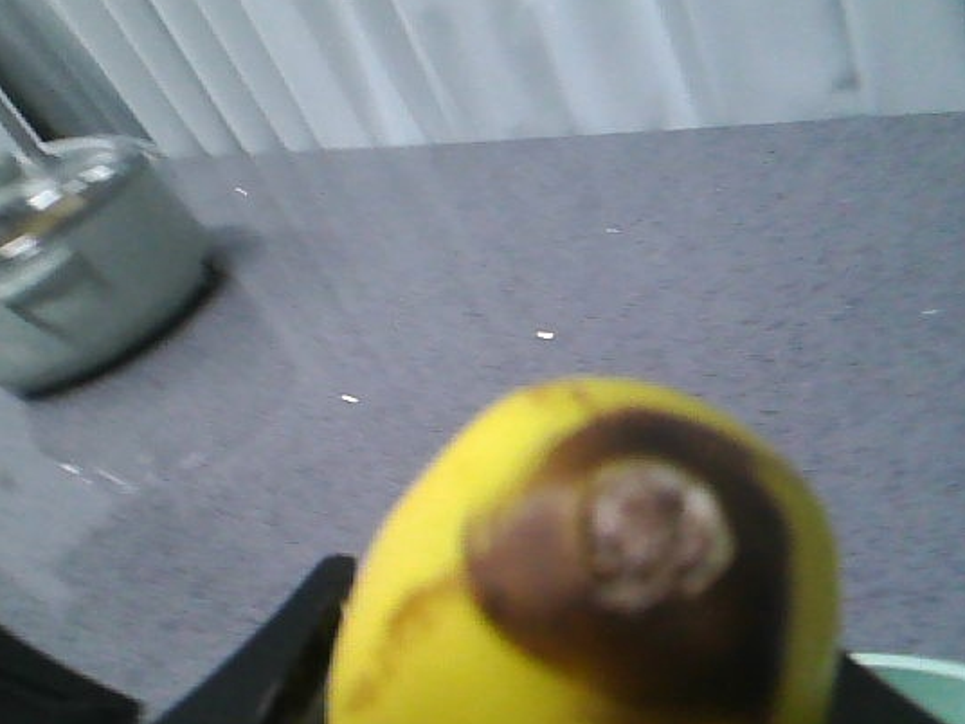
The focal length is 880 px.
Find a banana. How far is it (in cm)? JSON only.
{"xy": [533, 717], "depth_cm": 6.4}
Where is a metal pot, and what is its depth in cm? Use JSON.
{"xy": [65, 260], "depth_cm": 77.8}
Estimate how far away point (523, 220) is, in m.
0.733
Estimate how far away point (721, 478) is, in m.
0.070
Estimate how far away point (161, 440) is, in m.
0.696
